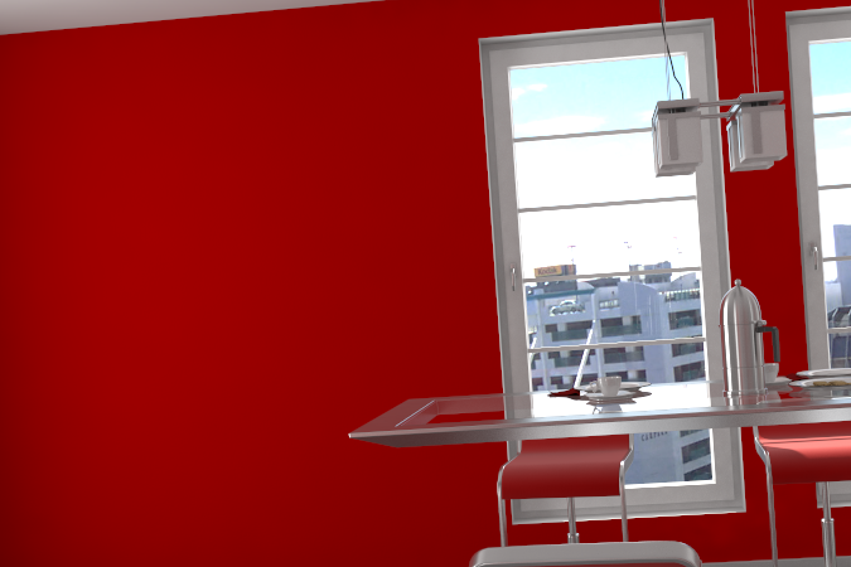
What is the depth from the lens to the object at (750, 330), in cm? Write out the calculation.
Edges: (739, 279), (748, 395)
Real size across the view ≈ 29.4 cm
Size in pixels = sqrt((748 - 739)^2 + (395 - 279)^2) = 116 px
Focal length ≈ 1120 px
Depth = focal length * real size / size in pixels = 1120 * 29.4 / 116 = 283.9 cm
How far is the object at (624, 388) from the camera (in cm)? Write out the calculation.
Edges: (581, 385), (648, 385)
Real size across the view ≈ 18.7 cm
Size in pixels = 648 - 581 = 67 px
Depth = focal length * real size / size in pixels = 1120 * 18.7 / 67 = 312.6 cm
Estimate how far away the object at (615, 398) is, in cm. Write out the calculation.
Edges: (581, 398), (635, 394)
Real size across the view ≈ 14.3 cm
Size in pixels = sqrt((635 - 581)^2 + (398 - 394)^2) = 54 px
Depth = focal length * real size / size in pixels = 1120 * 14.3 / 54 = 296.6 cm
